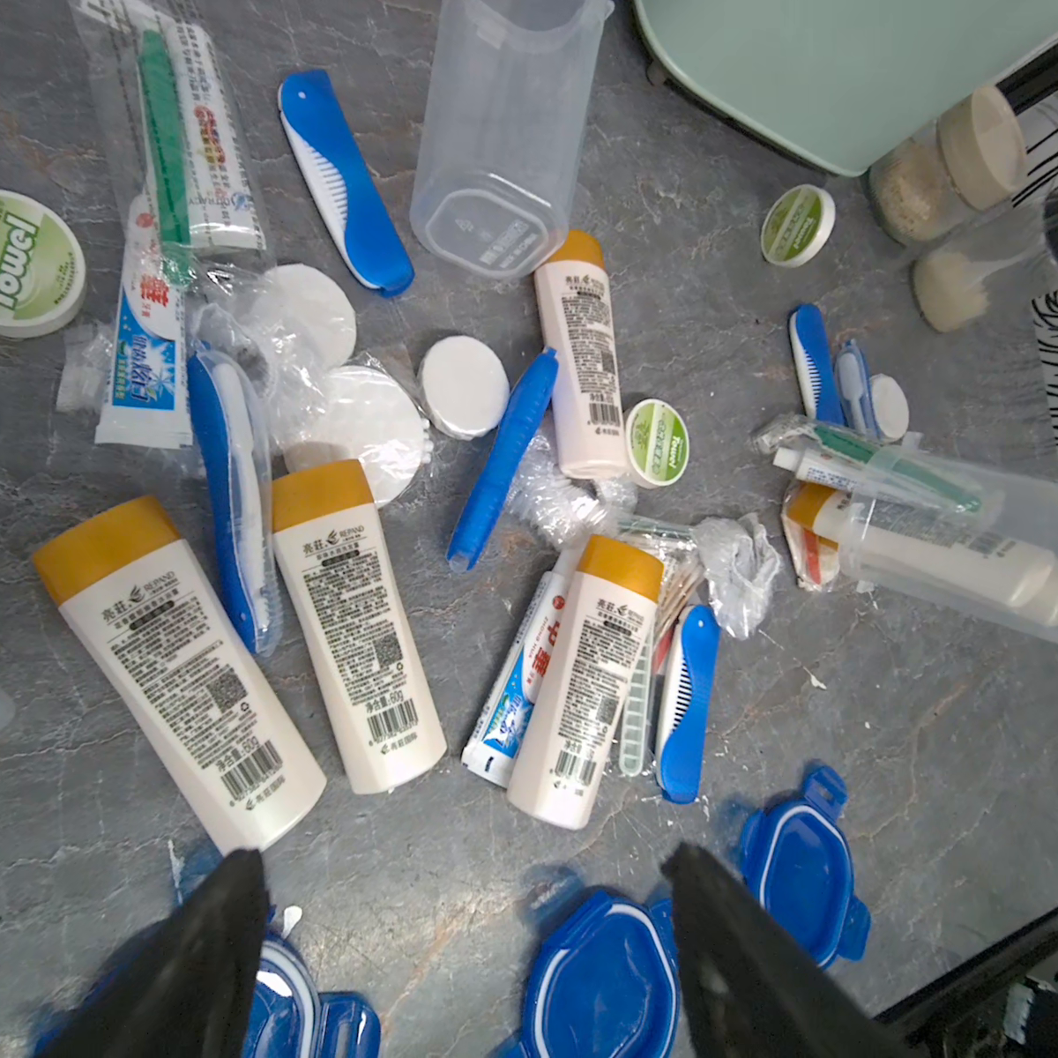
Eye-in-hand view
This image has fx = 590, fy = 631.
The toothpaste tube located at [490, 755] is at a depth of 10.3 in.
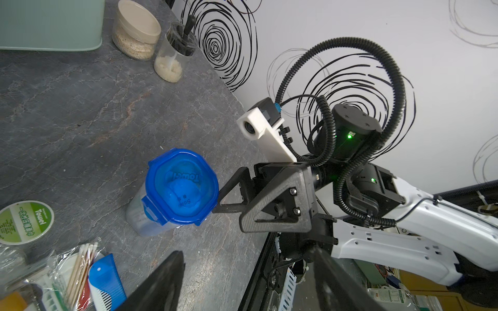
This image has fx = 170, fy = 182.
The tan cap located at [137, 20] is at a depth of 13.8 in.
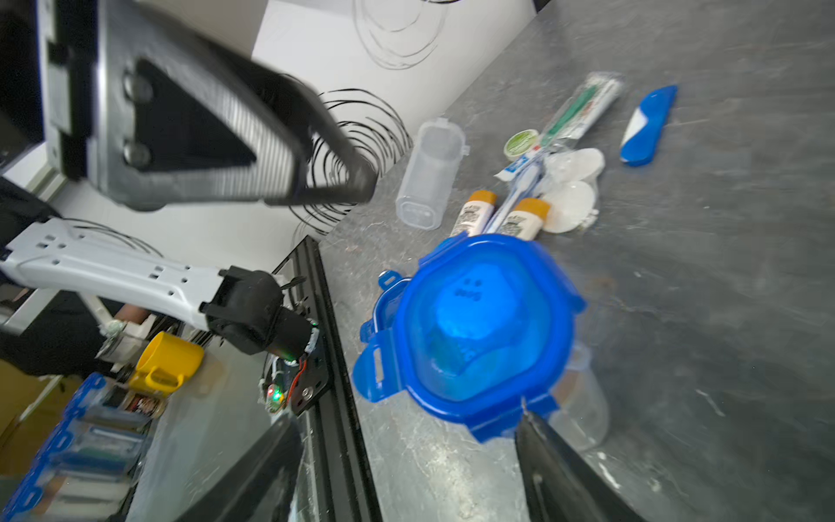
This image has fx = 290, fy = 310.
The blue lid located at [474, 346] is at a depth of 4.9 in.
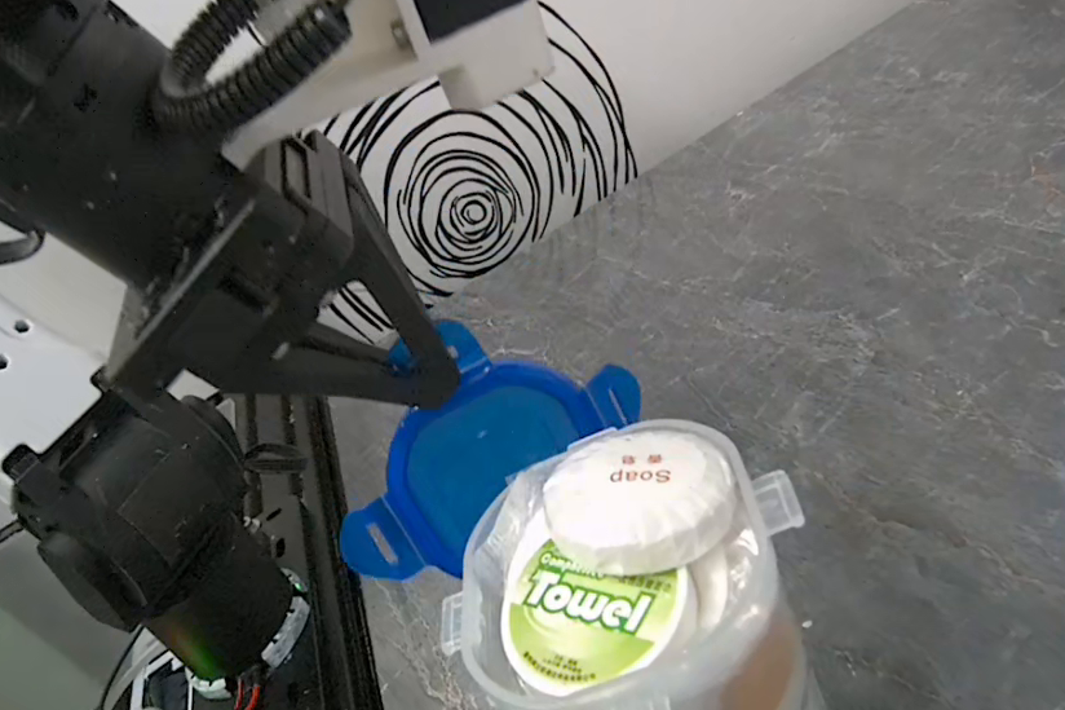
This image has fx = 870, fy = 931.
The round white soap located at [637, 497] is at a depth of 7.8 in.
